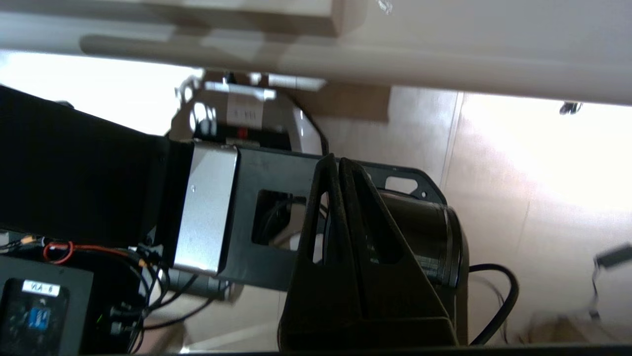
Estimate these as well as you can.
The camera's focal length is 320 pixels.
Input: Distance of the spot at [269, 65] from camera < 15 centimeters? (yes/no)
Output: No
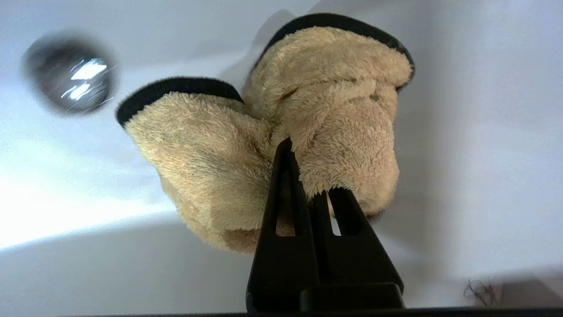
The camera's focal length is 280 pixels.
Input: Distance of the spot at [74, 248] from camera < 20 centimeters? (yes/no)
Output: No
